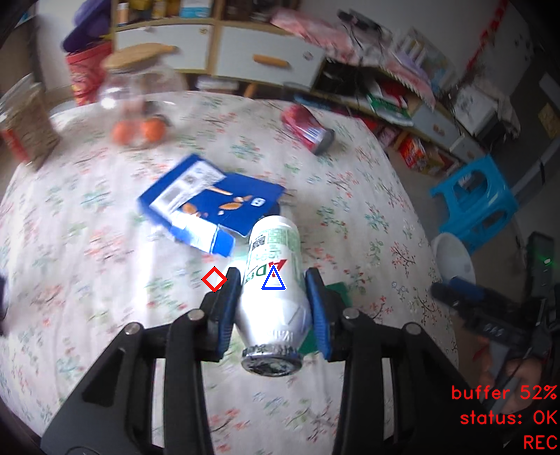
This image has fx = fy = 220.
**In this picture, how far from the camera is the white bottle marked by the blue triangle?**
9.7 cm.

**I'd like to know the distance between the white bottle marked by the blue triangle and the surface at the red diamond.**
11.8 cm.

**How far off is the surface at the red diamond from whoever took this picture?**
19.6 cm.

